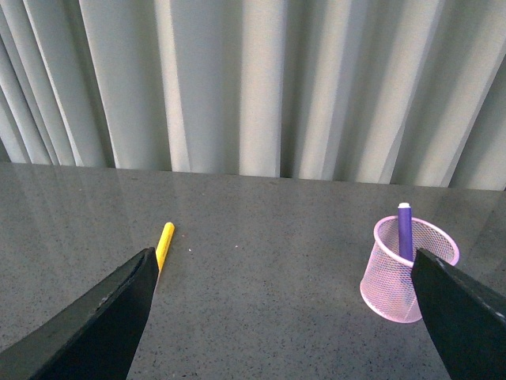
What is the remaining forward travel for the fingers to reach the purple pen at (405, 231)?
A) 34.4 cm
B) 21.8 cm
B
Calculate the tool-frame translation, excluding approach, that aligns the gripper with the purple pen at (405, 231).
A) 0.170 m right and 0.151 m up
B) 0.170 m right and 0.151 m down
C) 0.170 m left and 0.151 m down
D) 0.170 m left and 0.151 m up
B
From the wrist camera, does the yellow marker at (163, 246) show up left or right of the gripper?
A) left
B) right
A
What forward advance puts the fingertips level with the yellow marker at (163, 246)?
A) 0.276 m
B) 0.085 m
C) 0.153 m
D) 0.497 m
A
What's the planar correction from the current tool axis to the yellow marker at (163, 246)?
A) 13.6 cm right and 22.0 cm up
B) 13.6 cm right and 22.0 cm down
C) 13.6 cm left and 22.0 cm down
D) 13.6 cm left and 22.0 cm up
C
